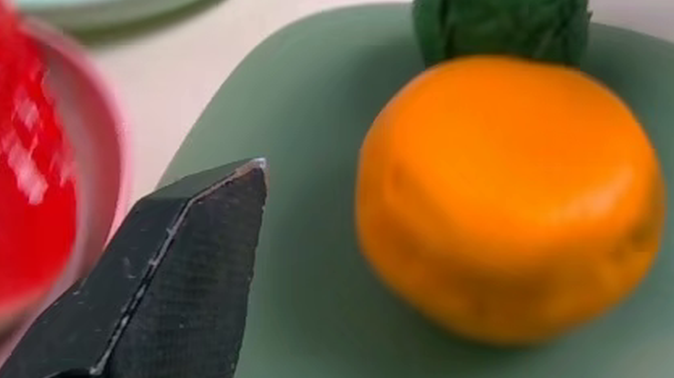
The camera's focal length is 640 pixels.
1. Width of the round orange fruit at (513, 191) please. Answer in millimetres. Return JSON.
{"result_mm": 70}
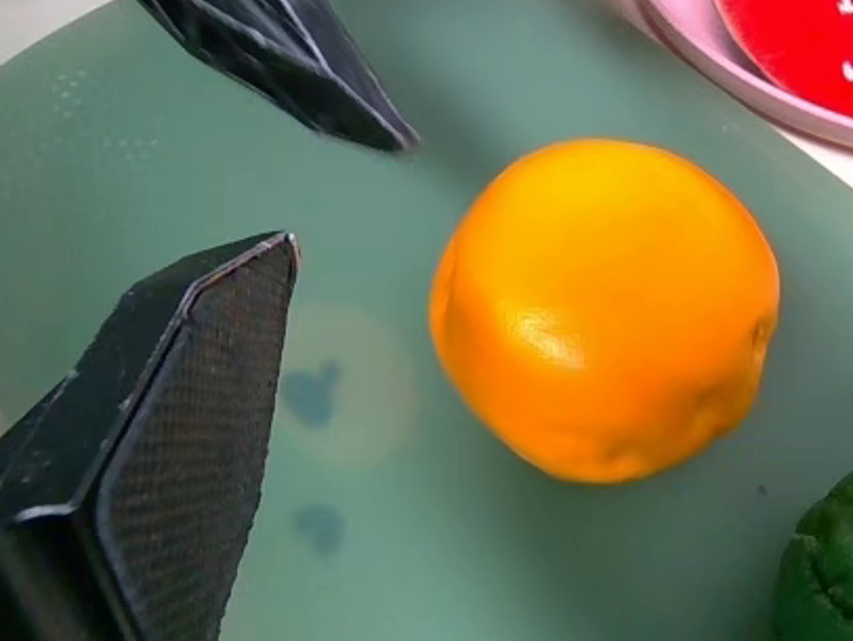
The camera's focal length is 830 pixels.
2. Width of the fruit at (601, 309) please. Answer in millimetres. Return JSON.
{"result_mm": 67}
